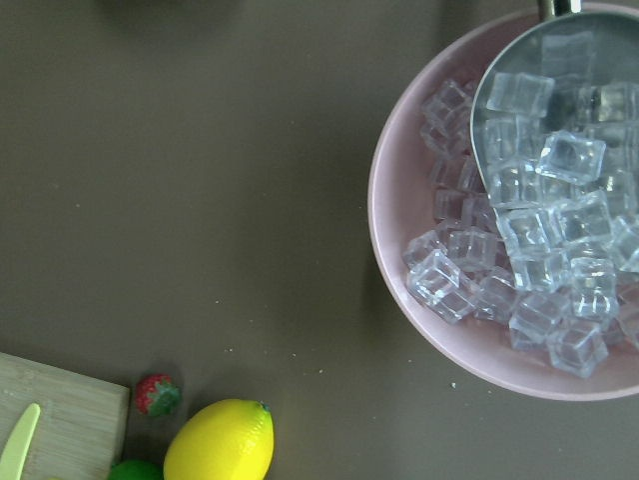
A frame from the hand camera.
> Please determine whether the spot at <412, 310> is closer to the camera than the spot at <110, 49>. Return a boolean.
True
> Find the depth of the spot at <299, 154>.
14.0 inches
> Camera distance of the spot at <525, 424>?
13.0 inches
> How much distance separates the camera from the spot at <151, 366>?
15.0 inches
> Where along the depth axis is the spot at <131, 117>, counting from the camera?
14.9 inches
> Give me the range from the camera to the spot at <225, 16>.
14.3 inches
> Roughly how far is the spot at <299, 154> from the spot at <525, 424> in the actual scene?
10.2 inches
